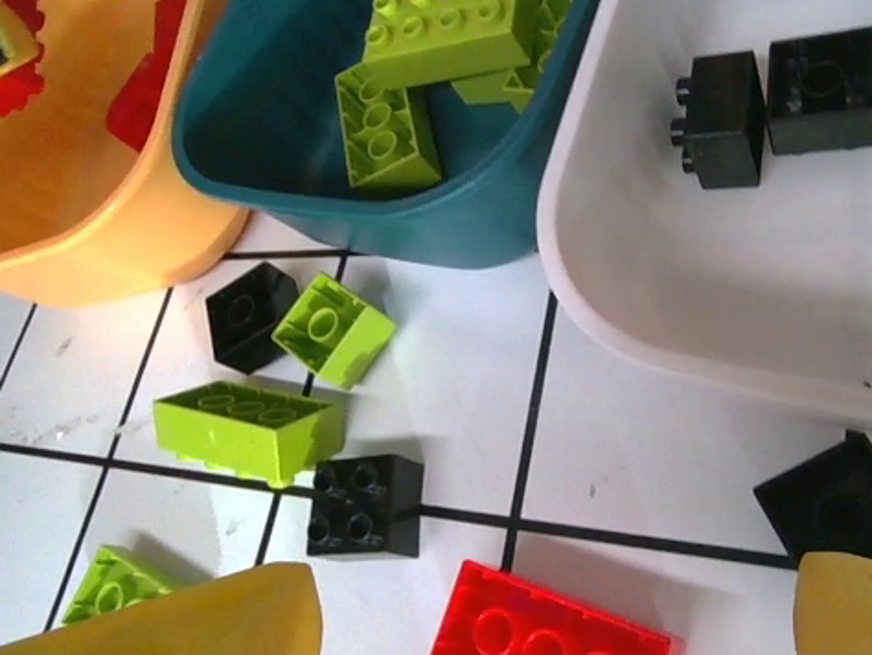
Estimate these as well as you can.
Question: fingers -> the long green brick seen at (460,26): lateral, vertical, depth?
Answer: Left 3.0 centimeters, up 5.4 centimeters and forward 21.4 centimeters.

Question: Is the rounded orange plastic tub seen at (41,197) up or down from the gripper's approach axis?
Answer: Down.

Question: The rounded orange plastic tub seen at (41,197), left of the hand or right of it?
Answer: Left.

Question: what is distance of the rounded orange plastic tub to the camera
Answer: Around 38.6 centimeters.

